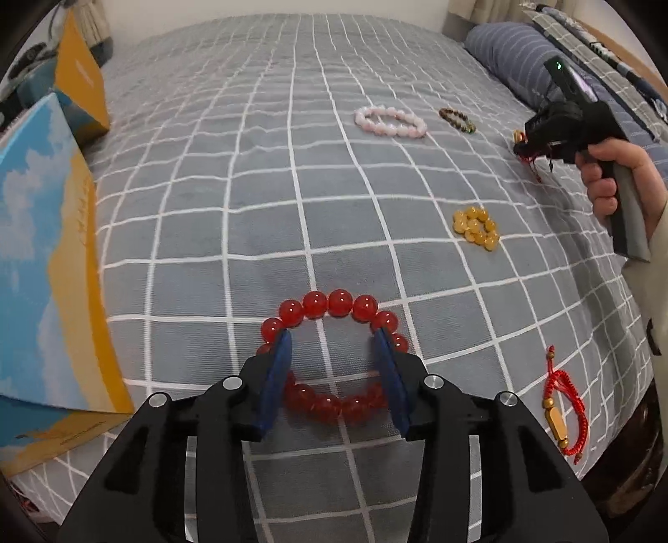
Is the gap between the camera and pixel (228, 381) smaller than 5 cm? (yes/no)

no

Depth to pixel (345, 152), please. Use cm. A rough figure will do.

I'd estimate 20 cm.

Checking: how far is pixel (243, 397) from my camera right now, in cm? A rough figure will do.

About 7 cm from the camera.

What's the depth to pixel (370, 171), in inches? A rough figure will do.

It's about 7 in away.

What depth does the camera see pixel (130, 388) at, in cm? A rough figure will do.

Somewhere near 10 cm.

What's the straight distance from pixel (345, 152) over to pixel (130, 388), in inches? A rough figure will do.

The distance is about 9 in.

